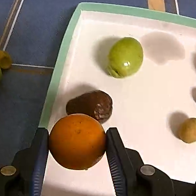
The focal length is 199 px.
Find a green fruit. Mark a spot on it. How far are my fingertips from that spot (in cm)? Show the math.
Where the fingertips would meet: at (76, 136), depth ≈ 12.9 cm
Green fruit: at (125, 57), depth ≈ 19.5 cm
Forward = object depth − fingertip depth = 19.5 − 12.9 = 6.6 cm
Right of the fingertips ≈ 5.0 cm
Down from the fingertips ≈ -6.1 cm
Total distance = √(forward² + right² + down²) = √(6.6² + 5.0² + (-6.1)²) = 10.3 cm
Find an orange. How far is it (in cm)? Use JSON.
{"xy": [77, 141], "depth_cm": 10.7}
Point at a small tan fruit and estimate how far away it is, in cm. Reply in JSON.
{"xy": [190, 130], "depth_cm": 16.7}
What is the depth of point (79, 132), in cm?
10.9
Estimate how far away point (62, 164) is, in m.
0.112
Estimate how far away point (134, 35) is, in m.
0.243
